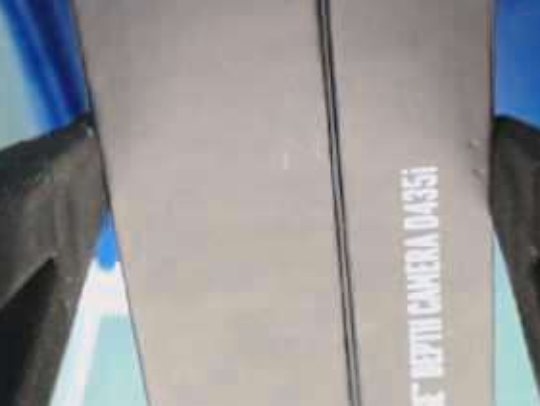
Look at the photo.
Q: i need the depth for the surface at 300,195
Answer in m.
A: 0.157m
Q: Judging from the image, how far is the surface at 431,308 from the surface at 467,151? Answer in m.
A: 0.026m
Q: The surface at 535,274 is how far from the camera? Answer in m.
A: 0.142m
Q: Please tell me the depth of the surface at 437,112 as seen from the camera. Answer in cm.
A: 14.9cm
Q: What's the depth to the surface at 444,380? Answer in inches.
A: 6.9in
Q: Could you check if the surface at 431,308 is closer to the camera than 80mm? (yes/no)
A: No
